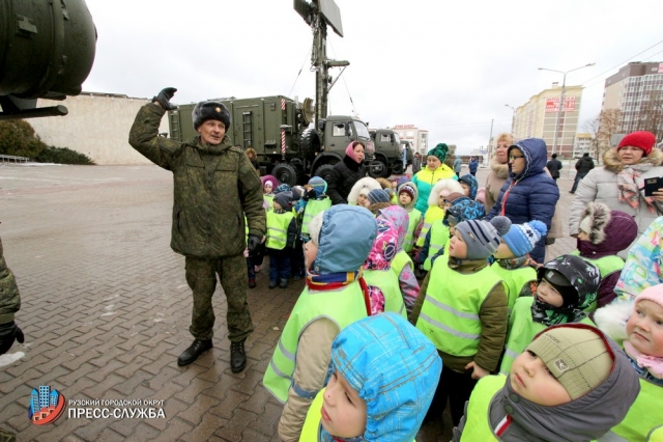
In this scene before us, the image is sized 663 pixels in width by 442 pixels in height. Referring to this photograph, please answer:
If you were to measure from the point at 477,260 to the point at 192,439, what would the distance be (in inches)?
84.0

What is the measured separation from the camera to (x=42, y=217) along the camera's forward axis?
9.10 meters

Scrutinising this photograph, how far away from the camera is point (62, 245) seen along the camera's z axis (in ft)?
21.6

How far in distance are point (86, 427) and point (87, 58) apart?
91.2 inches

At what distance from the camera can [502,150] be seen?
4133mm

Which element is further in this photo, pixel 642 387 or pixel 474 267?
pixel 474 267

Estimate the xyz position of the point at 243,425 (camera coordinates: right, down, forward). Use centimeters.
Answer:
(-60, 141, 229)

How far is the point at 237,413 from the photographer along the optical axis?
240cm

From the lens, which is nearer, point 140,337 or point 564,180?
point 140,337

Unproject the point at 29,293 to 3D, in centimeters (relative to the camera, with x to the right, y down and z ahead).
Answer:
(-395, 94, 436)

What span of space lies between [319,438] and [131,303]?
3888 mm

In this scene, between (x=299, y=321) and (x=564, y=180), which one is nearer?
(x=299, y=321)

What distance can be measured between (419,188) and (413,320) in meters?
3.25

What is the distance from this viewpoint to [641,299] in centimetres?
131

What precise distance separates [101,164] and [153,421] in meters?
36.9

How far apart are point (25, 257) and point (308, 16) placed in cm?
1514

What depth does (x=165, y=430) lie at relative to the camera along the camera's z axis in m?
2.24

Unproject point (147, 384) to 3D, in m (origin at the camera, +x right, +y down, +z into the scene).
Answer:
(-1.47, 1.30, 2.67)

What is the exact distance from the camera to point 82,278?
193 inches

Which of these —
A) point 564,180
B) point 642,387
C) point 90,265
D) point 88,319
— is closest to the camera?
point 642,387

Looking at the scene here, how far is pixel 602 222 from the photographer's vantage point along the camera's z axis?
220 cm

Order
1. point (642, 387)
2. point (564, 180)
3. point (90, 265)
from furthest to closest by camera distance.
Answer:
point (564, 180) → point (90, 265) → point (642, 387)

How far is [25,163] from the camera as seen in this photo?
26.2 metres
